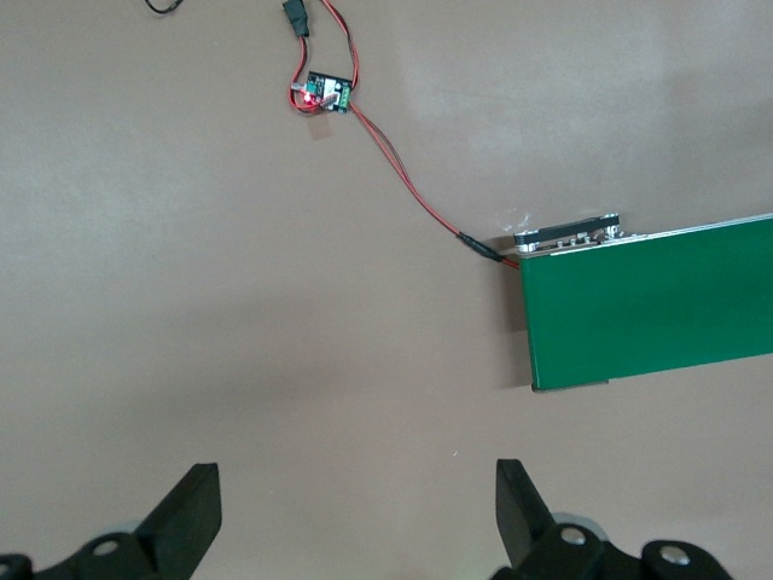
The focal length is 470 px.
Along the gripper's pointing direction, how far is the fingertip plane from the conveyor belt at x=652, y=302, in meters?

About 0.332 meters.

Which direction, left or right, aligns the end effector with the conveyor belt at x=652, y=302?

Right.

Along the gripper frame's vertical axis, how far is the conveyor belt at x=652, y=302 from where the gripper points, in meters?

0.025 meters up.

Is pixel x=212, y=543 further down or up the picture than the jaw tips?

Down.

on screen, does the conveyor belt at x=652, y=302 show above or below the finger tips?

Above.

